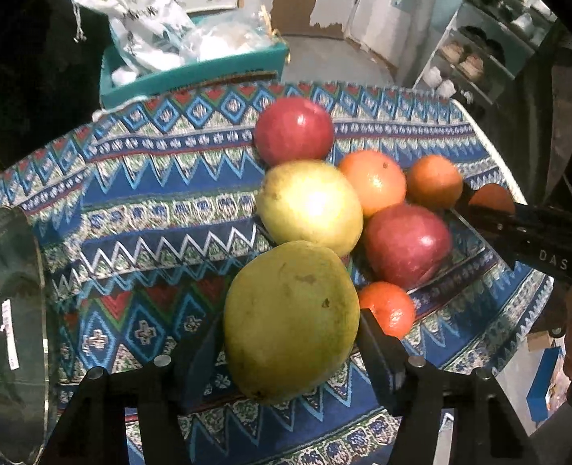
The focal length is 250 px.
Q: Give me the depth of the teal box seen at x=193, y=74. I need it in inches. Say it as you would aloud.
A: thirteen inches
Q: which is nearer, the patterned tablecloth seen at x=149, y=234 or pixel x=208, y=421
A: pixel x=208, y=421
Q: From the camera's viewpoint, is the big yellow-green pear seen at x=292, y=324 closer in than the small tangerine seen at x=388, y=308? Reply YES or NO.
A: YES
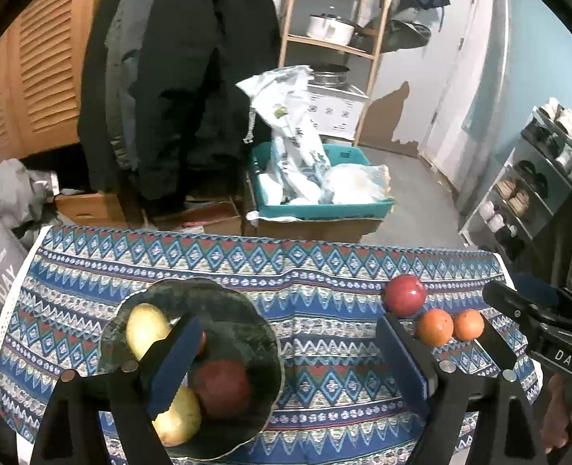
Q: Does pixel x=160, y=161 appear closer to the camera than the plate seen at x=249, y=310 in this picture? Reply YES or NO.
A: NO
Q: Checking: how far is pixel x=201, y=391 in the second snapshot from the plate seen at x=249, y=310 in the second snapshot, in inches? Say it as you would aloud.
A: five inches
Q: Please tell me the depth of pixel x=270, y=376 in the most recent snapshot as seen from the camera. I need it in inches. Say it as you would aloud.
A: ten inches
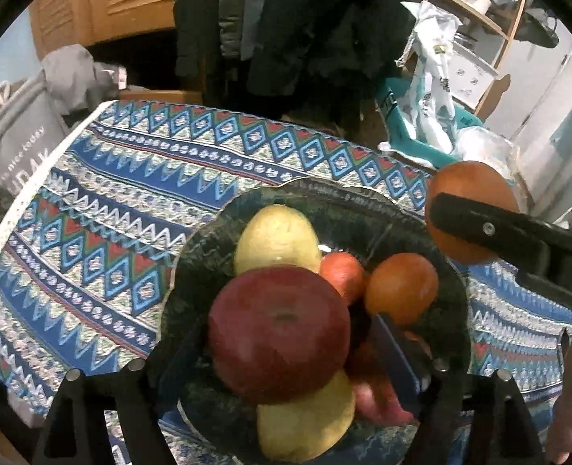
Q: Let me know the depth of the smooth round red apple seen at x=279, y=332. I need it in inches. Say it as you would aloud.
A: four inches
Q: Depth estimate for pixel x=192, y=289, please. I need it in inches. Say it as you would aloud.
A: seven inches
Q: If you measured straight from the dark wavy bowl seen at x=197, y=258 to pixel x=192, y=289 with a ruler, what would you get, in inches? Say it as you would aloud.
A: one inch
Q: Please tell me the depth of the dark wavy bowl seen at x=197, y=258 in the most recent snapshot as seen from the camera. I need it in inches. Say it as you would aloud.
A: seven inches
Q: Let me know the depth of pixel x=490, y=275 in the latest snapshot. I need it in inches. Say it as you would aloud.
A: nine inches
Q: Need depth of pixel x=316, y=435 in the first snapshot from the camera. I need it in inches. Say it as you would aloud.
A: five inches
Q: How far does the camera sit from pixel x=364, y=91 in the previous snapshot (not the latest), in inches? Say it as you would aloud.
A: twenty-seven inches
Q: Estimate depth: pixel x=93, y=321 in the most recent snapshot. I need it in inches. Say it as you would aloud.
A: six inches
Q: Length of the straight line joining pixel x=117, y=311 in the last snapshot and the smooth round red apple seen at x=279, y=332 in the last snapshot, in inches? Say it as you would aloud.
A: seven inches
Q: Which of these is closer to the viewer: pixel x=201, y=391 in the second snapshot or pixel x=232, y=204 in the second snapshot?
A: pixel x=201, y=391 in the second snapshot
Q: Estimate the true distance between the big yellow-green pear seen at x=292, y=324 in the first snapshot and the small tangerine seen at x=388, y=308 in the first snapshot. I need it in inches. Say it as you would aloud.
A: four inches
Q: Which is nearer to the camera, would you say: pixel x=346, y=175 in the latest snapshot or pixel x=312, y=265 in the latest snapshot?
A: pixel x=312, y=265 in the latest snapshot
